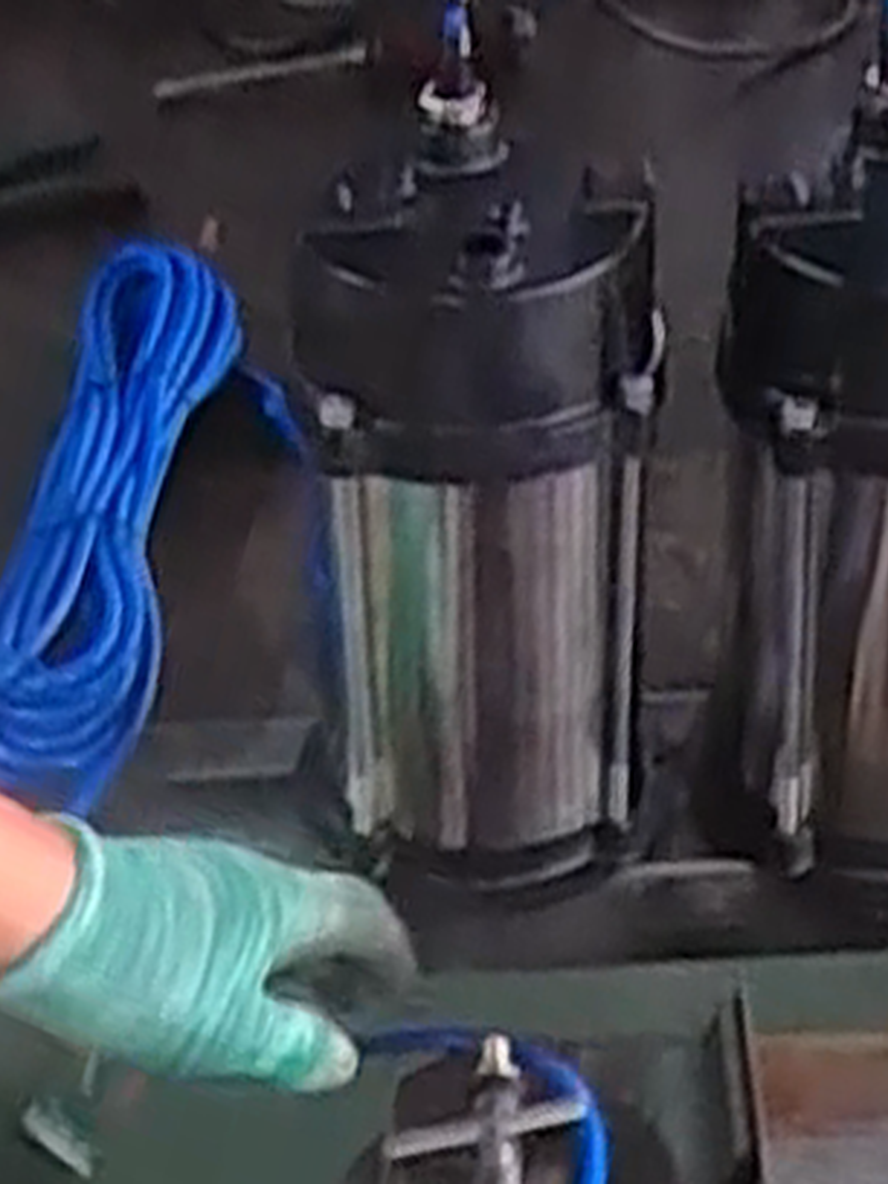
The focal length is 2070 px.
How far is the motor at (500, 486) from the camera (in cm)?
73.1
